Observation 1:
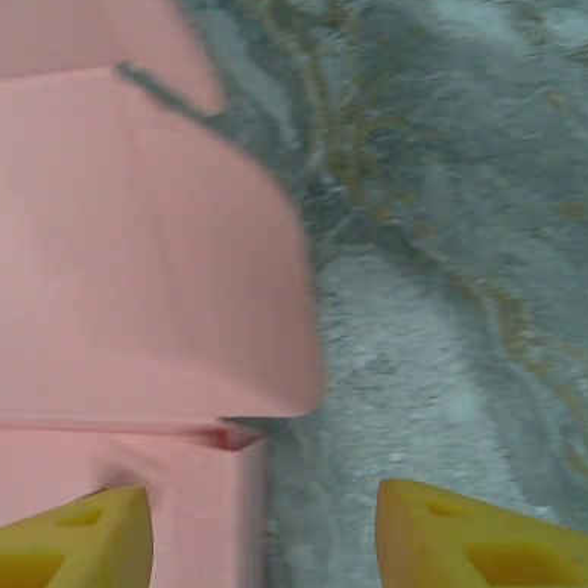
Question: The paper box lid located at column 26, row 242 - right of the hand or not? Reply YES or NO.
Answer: NO

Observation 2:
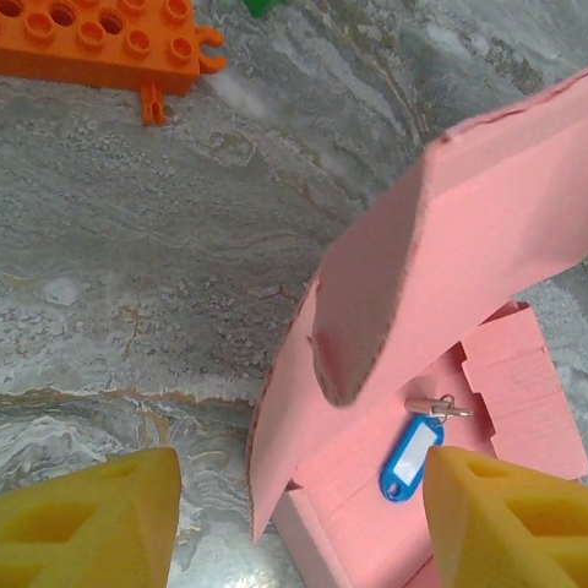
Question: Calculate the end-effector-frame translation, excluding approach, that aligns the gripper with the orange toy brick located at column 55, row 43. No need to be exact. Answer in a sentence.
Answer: That's 84 millimetres left and 79 millimetres up.

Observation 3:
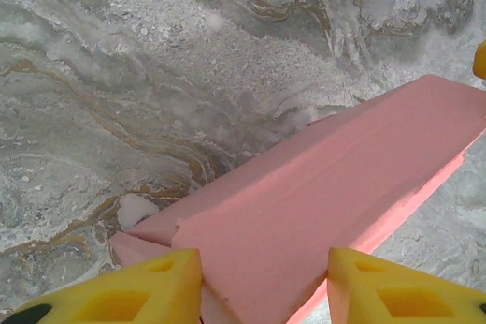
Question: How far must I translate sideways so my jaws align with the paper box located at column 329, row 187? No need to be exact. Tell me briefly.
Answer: Maybe 22 millimetres right.

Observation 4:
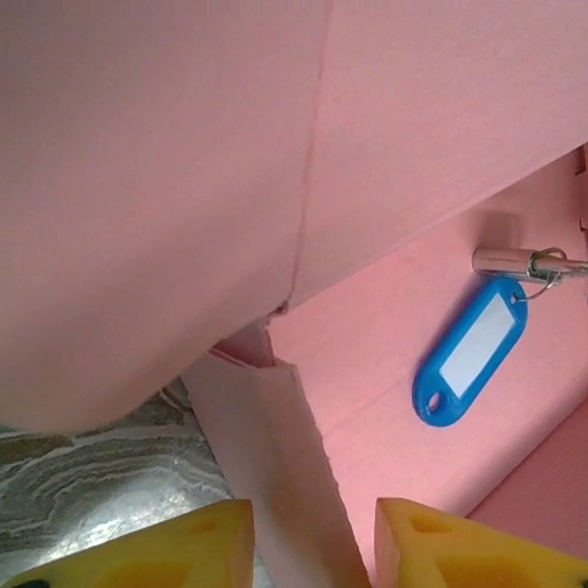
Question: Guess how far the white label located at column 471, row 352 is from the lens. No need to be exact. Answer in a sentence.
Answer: I'd say 149 millimetres.

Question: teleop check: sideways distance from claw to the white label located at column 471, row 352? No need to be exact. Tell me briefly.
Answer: 45 millimetres right.

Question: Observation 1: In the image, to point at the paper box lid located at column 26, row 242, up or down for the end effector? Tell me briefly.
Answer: Should be up.

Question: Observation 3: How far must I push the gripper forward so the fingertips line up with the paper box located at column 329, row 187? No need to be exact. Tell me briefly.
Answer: 33 millimetres in the pointing direction.

